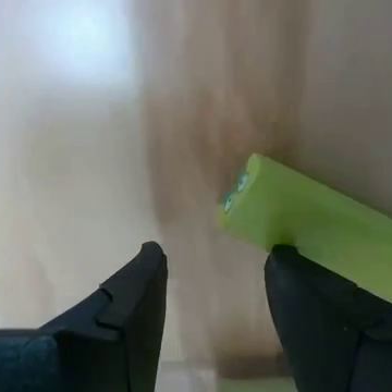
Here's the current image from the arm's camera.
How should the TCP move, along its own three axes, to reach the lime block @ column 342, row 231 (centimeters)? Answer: right: 3.6 cm, up: 1.2 cm, back: 0.5 cm
